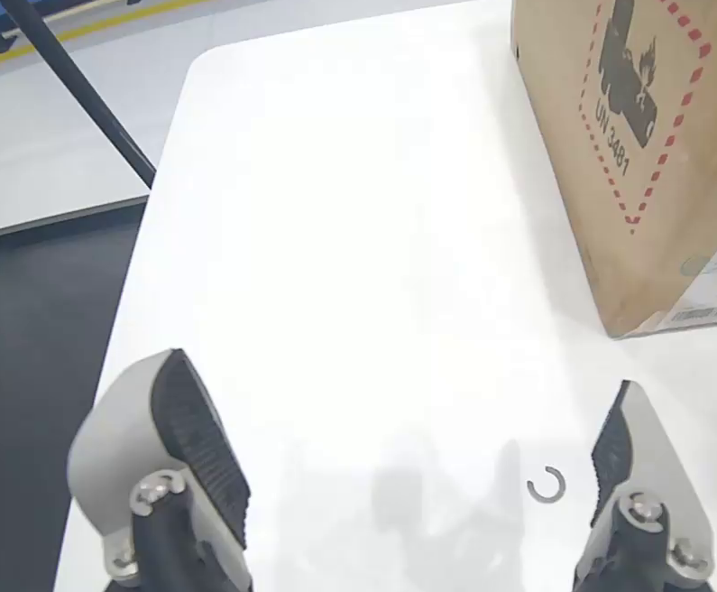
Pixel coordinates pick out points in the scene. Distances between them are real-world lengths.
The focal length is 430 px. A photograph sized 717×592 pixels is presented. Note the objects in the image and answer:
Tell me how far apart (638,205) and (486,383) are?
4.56 inches

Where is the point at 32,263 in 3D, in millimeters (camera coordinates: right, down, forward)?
(-496, -49, 700)

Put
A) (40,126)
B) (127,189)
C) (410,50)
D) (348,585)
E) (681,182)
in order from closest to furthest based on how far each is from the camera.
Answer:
(681,182) → (348,585) → (410,50) → (127,189) → (40,126)

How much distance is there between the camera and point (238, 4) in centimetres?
194.7

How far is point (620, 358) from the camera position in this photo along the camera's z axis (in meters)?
0.226

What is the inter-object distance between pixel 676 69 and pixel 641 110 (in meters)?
0.029

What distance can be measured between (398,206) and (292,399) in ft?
0.522

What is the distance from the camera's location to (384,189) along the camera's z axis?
33.7 cm

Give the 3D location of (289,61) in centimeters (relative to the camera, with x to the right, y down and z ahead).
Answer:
(-6.5, -22.2, 45.1)

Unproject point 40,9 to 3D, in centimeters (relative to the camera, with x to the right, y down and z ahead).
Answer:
(-145.4, -130.2, 218.4)

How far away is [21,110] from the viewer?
1.799 m

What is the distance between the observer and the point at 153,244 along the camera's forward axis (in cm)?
36.1

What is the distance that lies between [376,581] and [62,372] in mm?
542

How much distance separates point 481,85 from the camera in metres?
0.376

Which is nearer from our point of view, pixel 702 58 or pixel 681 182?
pixel 702 58

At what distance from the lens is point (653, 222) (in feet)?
0.579

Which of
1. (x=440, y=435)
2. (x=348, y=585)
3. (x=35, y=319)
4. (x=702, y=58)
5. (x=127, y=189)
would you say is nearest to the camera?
(x=702, y=58)

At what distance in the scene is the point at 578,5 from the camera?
0.741 feet

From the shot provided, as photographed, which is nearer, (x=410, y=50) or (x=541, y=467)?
(x=541, y=467)

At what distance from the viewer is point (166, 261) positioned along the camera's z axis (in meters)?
0.347

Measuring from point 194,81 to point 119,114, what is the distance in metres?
1.452

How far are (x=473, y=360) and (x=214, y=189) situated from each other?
0.849 ft

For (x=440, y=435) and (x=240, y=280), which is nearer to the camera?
(x=440, y=435)
